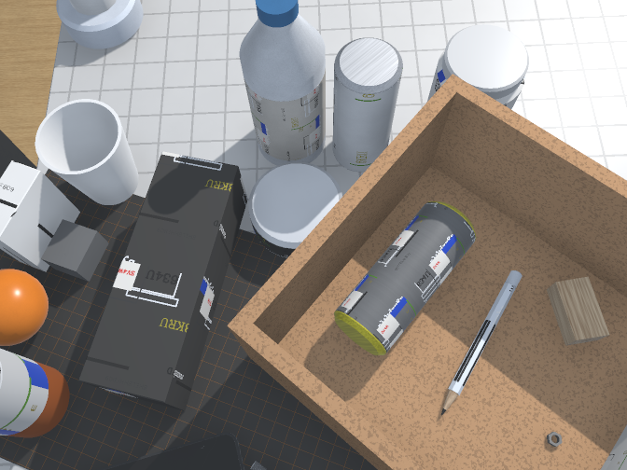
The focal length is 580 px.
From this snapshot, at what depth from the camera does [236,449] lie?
1.519 feet

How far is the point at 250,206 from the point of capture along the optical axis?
0.515 metres

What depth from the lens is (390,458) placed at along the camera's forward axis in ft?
1.163

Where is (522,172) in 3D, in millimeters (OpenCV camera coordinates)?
(168, -50, 474)

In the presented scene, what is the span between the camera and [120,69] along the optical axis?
615mm

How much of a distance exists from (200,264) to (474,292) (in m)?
0.238

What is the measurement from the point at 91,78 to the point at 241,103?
166 millimetres

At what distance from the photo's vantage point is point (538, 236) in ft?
1.734

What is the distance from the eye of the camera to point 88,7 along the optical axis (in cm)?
59.0

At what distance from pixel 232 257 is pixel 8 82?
60.55 inches

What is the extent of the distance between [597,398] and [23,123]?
1.668m

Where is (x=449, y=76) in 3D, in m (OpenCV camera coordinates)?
(0.110, -0.129, 0.476)

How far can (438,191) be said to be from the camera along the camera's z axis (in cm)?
54.9

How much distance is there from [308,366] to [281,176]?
169 mm

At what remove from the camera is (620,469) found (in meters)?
0.428

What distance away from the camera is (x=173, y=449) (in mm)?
464

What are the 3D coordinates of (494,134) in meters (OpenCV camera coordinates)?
(0.142, -0.079, 0.460)

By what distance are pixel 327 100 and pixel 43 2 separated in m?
1.640
